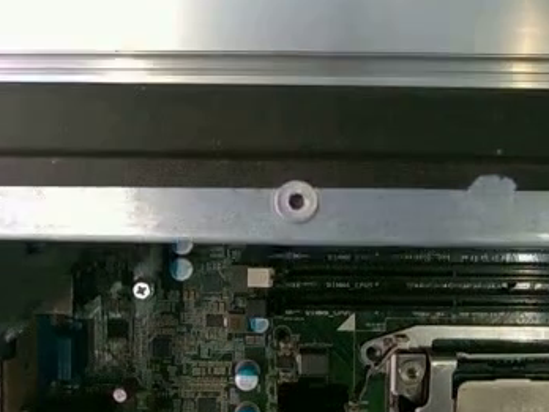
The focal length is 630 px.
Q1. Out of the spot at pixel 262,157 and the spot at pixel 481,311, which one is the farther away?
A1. The spot at pixel 481,311

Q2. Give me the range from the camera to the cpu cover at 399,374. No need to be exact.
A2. About 22 cm

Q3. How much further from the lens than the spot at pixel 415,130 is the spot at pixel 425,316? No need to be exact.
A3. About 15 cm

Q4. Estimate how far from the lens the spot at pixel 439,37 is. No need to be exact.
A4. About 23 cm

